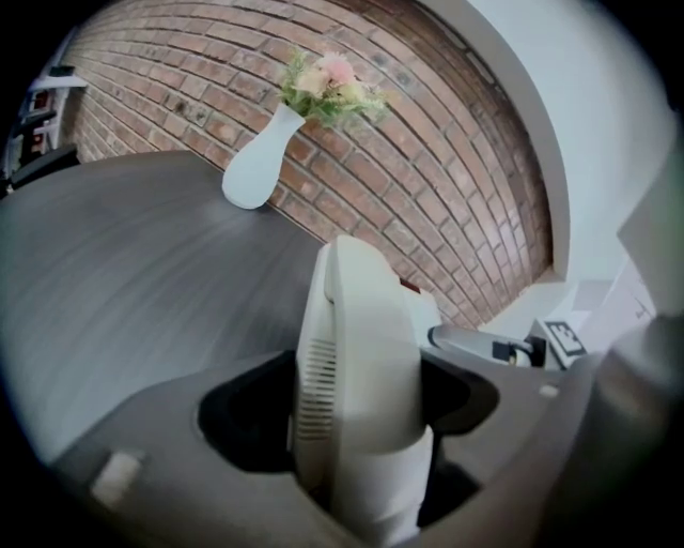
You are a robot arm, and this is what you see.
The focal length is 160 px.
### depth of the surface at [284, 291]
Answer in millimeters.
221

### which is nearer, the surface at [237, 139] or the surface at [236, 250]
surface at [236, 250]

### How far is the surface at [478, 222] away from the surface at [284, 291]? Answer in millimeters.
571

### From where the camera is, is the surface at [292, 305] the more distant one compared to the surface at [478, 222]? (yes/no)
No

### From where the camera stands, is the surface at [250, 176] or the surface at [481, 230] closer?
surface at [250, 176]

